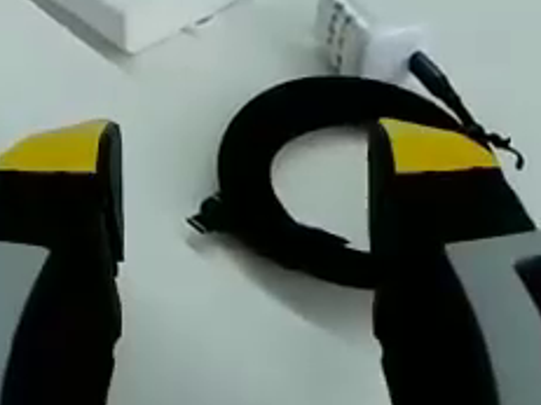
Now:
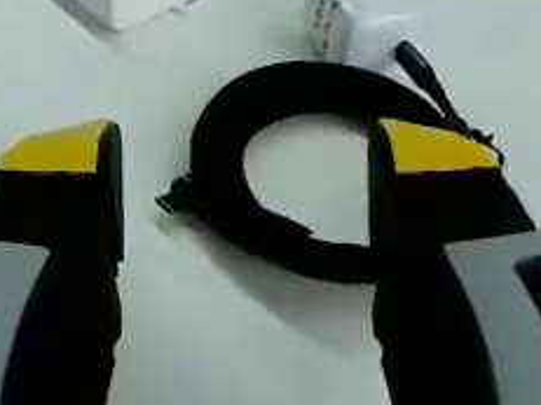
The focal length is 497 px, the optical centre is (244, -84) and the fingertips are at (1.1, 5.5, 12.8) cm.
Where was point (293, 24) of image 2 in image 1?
[306, 40]
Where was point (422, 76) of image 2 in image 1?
[437, 85]
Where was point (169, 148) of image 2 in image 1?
[190, 166]
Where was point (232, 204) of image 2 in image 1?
[265, 221]
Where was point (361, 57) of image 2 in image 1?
[376, 70]
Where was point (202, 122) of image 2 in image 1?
[227, 141]
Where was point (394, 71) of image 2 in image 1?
[410, 82]
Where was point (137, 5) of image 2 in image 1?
[149, 28]
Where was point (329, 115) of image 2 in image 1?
[348, 128]
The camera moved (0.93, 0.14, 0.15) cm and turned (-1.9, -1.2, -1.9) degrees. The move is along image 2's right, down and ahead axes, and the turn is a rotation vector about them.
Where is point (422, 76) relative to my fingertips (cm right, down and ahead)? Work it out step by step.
Same point in image 1: (437, 85)
Lens distortion: too large to triangulate
Estimated depth ≈ 17.9 cm
Right of the camera ≈ 7.0 cm
Down from the camera ≈ 6.3 cm
From the fingertips = (right, down, depth) − fingertips = (7.0, 6.3, 17.9) − (1.1, 5.5, 12.8) = (5.9, 0.8, 5.1) cm
Between the fingers? no
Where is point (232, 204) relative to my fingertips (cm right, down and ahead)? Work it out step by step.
Same point in image 1: (265, 221)
Lens distortion: too large to triangulate
Estimated depth ≈ 12.7 cm
Right of the camera ≈ -0.4 cm
Down from the camera ≈ 8.4 cm
From the fingertips = (right, down, depth) − fingertips = (-0.4, 8.4, 12.7) − (1.1, 5.5, 12.8) = (-1.5, 2.9, -0.1) cm
Between the fingers? no
